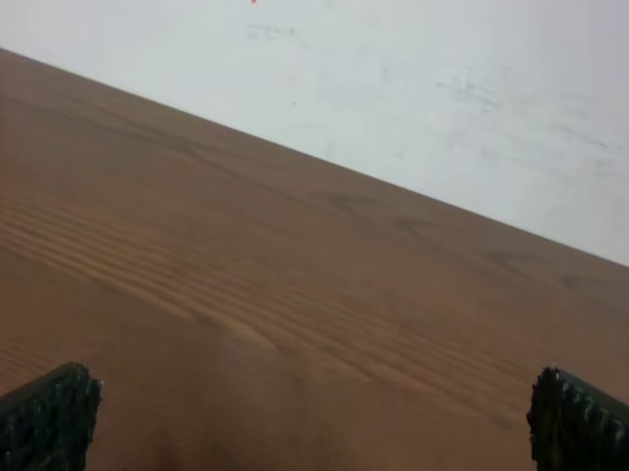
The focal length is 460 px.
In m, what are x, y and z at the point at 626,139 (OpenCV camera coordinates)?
(0.371, -0.114, 0.533)

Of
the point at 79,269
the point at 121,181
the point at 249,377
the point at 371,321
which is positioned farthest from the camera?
the point at 121,181

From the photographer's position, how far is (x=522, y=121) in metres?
0.545

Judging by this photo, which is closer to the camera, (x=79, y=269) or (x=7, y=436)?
(x=7, y=436)

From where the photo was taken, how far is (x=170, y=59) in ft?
1.924

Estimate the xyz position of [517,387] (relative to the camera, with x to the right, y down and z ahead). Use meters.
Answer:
(0.160, 0.120, 0.358)

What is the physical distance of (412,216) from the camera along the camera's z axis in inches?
21.68

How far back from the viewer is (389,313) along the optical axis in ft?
1.273

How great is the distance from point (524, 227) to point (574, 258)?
0.072 m

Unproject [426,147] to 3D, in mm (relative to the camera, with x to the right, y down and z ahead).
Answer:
(143, -112, 582)

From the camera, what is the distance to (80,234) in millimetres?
360

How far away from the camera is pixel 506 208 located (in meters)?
0.601

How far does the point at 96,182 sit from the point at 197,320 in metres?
0.193

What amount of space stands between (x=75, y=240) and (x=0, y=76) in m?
0.341

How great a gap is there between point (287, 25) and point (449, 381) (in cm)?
43.5

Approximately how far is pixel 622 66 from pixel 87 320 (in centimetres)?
58.5

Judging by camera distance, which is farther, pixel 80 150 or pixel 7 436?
pixel 80 150

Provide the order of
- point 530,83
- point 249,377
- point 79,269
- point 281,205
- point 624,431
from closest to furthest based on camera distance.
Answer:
point 624,431, point 249,377, point 79,269, point 281,205, point 530,83

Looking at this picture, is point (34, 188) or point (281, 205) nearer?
point (34, 188)

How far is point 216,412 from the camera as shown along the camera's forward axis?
0.880 ft

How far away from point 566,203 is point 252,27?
0.455 meters

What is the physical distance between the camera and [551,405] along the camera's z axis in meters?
0.088

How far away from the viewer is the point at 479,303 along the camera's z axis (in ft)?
1.440
